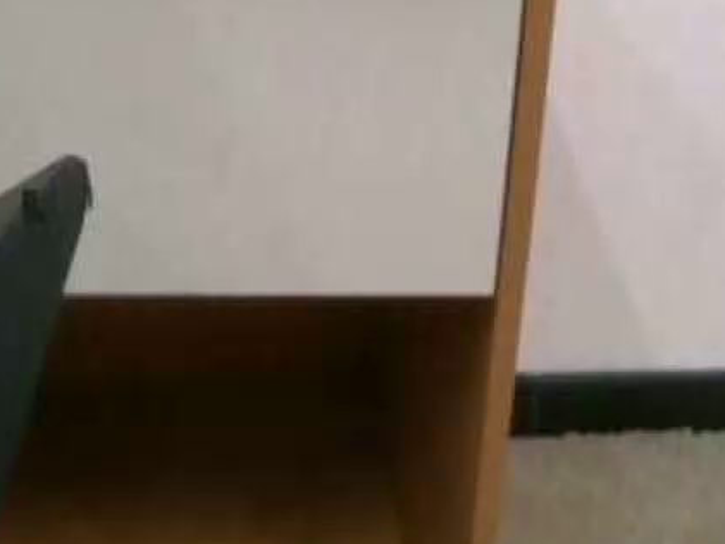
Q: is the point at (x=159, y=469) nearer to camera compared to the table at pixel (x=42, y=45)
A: No.
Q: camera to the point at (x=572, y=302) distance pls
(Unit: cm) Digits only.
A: 74.8
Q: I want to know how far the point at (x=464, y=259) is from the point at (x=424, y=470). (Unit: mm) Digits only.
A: 187
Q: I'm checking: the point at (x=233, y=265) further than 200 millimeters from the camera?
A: Yes.
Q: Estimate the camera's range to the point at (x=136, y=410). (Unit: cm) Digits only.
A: 66.3
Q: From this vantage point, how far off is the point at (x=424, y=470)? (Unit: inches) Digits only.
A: 20.5
